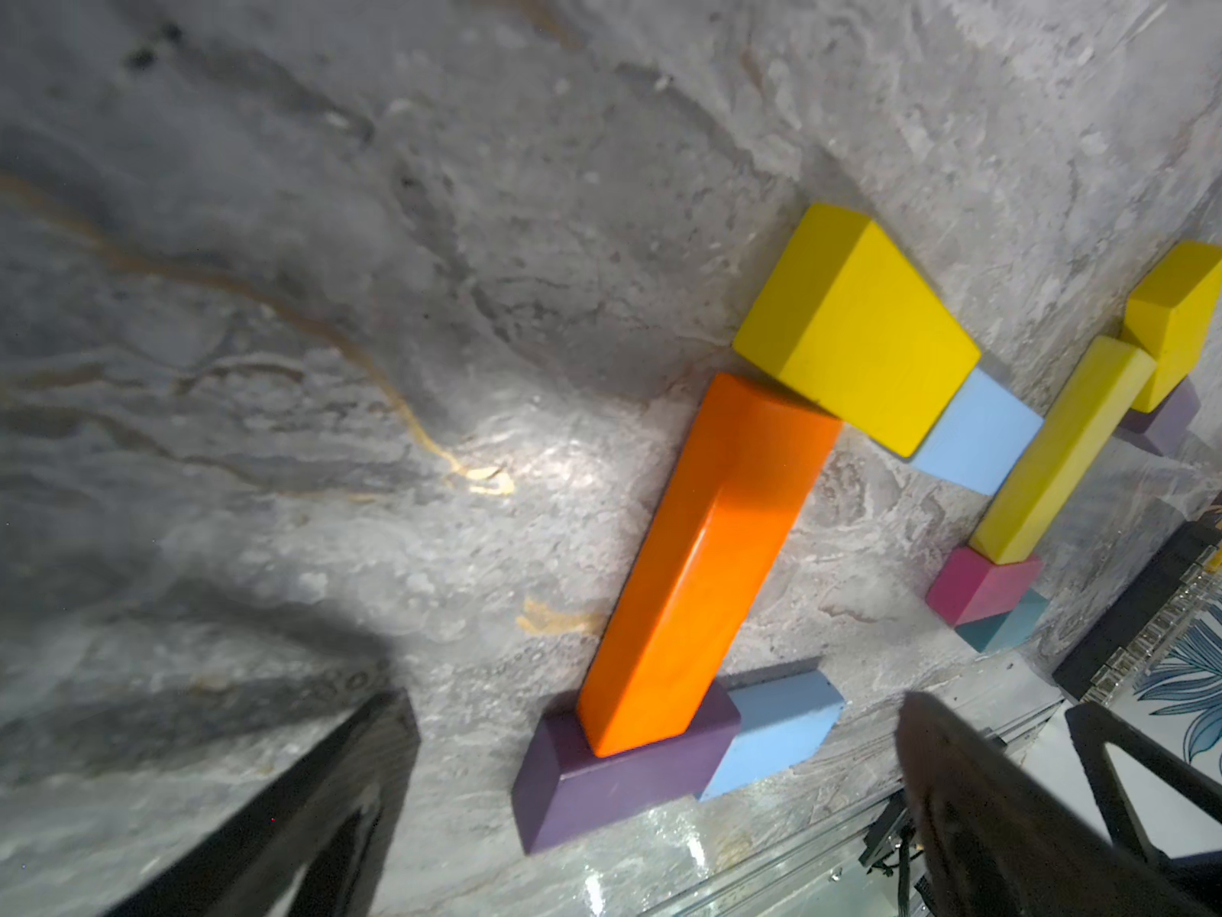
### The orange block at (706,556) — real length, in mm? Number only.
93

